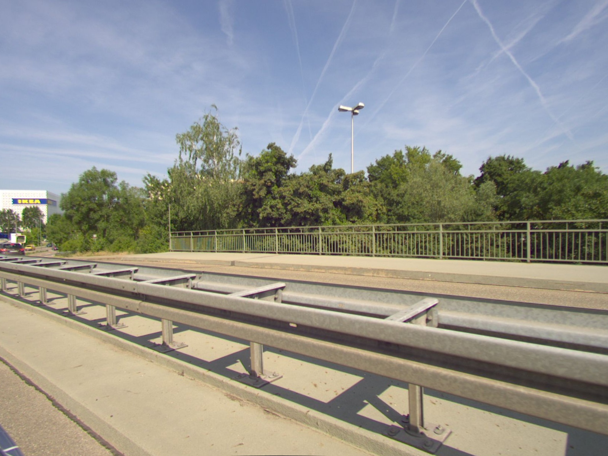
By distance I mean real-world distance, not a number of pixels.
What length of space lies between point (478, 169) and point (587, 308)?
5532 centimetres

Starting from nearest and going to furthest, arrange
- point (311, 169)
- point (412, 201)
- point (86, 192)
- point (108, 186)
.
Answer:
point (311, 169) < point (412, 201) < point (86, 192) < point (108, 186)

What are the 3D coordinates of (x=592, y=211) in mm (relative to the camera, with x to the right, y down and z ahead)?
(21412, -1209, 29617)

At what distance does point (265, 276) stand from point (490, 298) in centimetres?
619

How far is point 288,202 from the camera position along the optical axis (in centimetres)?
1823

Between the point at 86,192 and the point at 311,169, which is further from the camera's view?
the point at 86,192

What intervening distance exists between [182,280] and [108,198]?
84.9 ft

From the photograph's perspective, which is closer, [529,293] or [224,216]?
[529,293]

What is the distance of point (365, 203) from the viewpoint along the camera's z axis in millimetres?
17890

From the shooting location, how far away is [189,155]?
811 inches

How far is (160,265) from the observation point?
16.3 metres

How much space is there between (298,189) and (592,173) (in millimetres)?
35659

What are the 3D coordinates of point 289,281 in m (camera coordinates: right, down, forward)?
(-0.40, 1.40, 10.22)

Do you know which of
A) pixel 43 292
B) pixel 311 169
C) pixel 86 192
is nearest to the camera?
pixel 43 292

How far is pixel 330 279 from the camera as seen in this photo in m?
10.6

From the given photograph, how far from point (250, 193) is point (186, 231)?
9.56 metres

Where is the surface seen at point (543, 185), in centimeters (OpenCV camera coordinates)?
(2348, -406, 3893)

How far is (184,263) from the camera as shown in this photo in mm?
17025

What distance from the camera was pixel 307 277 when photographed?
1107 centimetres

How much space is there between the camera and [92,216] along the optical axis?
1215 inches

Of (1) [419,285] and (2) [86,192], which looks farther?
(2) [86,192]

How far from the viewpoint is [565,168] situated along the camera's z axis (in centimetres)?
4037

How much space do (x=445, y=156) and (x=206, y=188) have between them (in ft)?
145
